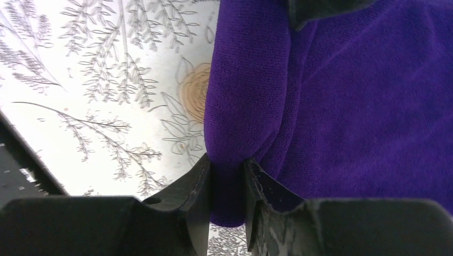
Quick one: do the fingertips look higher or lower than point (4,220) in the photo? higher
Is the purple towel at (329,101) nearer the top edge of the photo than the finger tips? yes
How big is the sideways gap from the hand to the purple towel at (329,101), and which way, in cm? 6.7 to the right
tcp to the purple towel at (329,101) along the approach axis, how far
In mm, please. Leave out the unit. 31
